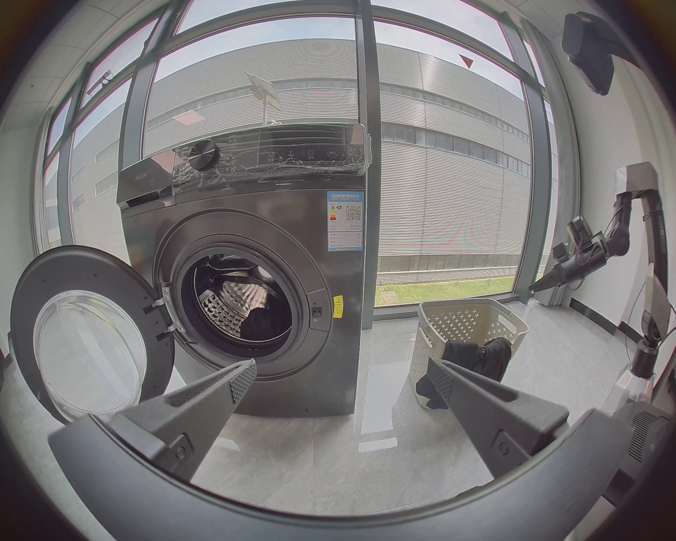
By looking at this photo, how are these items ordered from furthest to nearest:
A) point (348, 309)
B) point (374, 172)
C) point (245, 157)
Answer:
point (374, 172), point (348, 309), point (245, 157)

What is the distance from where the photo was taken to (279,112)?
0.747 metres

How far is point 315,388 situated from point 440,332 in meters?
0.550

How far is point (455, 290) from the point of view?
119.6 centimetres

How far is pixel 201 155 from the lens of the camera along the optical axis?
0.249m

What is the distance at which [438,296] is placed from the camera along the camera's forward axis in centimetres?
119.7

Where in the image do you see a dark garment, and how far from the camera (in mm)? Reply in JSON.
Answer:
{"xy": [264, 320], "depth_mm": 569}

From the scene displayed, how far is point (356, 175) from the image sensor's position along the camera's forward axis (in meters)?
0.301

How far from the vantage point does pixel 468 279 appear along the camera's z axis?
1174mm

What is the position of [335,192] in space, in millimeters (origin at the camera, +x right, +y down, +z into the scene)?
(-3, -138, 309)

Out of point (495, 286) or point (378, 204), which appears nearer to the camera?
point (378, 204)

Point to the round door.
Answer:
(87, 331)

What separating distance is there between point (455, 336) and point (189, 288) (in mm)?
981

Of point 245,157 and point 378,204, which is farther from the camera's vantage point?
point 378,204

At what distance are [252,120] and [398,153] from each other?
804 mm

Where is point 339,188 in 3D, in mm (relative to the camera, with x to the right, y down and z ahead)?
(3, -144, 308)

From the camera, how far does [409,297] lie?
45.88 inches

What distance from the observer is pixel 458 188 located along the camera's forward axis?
0.933m

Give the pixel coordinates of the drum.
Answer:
(225, 296)

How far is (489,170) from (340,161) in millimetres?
1275
